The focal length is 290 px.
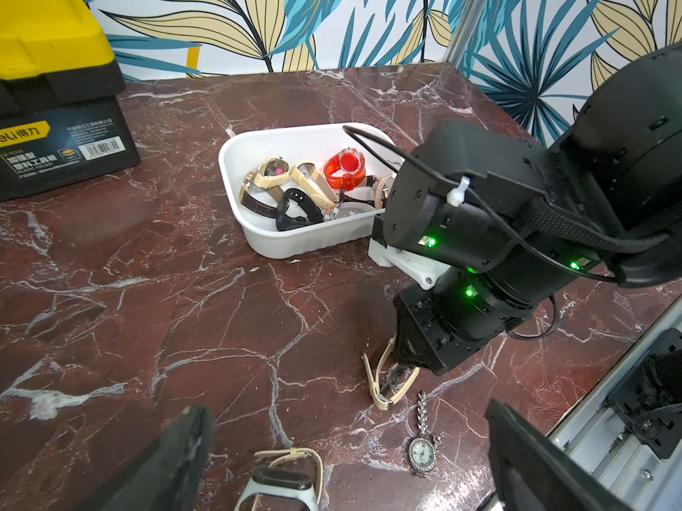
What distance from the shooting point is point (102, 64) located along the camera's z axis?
0.941ft

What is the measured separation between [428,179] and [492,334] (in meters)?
0.14

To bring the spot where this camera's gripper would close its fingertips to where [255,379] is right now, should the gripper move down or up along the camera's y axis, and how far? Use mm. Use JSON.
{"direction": "down", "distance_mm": 65}

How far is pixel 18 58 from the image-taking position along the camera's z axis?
25.2cm

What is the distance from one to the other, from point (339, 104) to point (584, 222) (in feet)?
1.73

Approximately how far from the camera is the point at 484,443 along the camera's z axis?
29.5cm

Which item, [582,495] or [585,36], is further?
[585,36]

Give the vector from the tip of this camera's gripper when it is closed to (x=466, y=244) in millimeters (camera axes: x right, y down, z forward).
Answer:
(64, -56, 54)

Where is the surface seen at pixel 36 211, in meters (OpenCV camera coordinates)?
(-0.349, -0.048, 0.337)

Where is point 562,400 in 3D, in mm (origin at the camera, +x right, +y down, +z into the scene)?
(265, 163, 335)

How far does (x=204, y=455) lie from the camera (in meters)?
0.09

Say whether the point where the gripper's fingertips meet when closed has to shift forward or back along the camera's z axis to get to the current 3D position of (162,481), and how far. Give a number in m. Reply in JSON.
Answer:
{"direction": "back", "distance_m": 0.023}

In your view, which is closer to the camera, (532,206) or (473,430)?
(532,206)

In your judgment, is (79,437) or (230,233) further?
(230,233)

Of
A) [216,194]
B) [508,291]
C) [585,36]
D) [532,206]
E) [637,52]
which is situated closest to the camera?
[532,206]

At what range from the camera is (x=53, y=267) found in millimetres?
308

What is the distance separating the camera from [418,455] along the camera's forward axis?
0.891 feet

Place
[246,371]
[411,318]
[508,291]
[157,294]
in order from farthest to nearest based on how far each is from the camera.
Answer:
[157,294]
[246,371]
[411,318]
[508,291]

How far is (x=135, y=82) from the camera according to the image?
1.601 feet

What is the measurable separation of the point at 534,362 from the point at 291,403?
0.30 metres

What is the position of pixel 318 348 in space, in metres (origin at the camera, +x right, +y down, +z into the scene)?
(-0.025, 0.096, 0.314)

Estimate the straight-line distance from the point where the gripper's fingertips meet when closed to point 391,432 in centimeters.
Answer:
22.6

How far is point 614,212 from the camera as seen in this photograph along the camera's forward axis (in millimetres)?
131

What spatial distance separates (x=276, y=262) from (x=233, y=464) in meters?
0.20

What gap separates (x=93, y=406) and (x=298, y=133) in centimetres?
35.4

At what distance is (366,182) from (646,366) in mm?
443

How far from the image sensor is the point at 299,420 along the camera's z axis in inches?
10.86
